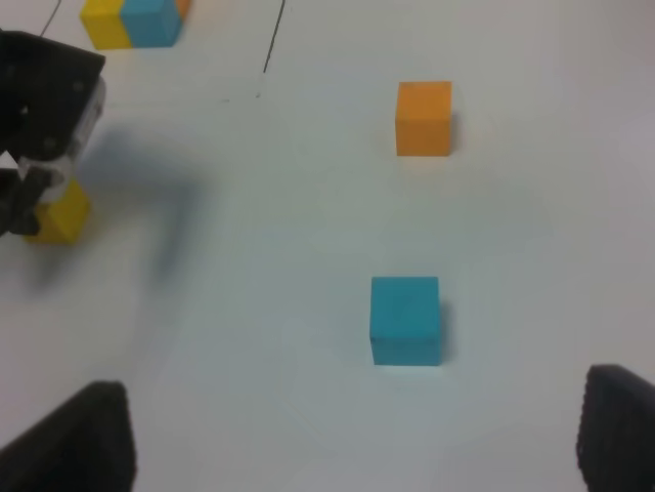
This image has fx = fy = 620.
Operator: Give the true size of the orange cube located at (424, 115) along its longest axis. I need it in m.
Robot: 0.06
